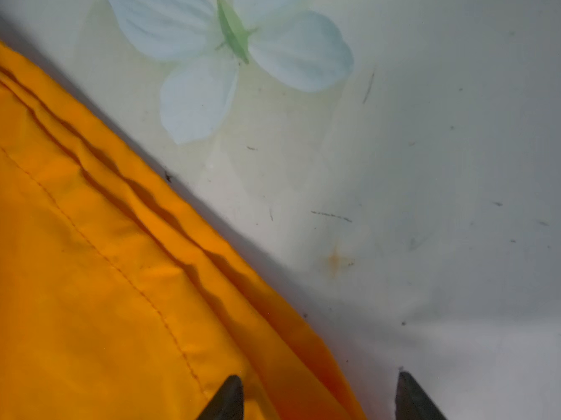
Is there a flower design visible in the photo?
Yes, near the top.

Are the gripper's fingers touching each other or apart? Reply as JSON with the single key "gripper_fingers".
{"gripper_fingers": "apart"}

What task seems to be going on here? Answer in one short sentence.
The gripper seems to be handling or folding a piece of cloth on a flat surface.

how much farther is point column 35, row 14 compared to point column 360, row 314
Depth difference is 1.7 inches.

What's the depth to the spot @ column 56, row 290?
It's roughly 5.3 inches from the lens.

